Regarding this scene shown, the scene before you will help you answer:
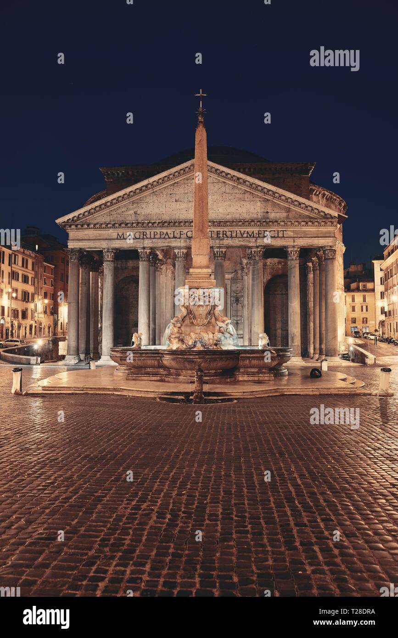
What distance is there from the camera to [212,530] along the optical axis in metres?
4.98

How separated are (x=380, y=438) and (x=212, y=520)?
520cm

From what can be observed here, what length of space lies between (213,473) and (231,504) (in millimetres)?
1277

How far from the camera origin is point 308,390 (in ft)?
54.6

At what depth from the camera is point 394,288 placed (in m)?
75.0

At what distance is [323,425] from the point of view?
1083 cm

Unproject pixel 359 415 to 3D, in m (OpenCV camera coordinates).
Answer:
(3.90, 2.33, 12.06)

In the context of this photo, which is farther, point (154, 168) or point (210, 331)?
point (154, 168)

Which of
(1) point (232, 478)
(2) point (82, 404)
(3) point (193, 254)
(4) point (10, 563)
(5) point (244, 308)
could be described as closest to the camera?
(4) point (10, 563)

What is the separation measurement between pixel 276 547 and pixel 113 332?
33.8 meters

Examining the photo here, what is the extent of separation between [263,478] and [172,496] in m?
1.43

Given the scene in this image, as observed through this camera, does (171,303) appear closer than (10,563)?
No

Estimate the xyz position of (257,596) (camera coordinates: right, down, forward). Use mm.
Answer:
(437, 2067, 3695)

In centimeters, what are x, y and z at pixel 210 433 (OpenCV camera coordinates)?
(24, 228, 988)

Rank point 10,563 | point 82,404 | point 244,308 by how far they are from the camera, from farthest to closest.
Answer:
point 244,308 > point 82,404 > point 10,563

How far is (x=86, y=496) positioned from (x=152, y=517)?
1.07m

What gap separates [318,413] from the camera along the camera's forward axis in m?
12.3

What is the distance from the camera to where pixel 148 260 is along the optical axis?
37.6m

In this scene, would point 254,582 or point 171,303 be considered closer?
point 254,582

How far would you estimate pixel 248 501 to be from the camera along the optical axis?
5852 millimetres

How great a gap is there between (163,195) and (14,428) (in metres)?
29.2

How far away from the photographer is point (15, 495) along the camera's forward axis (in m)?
6.03

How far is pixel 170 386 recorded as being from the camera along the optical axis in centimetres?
1680
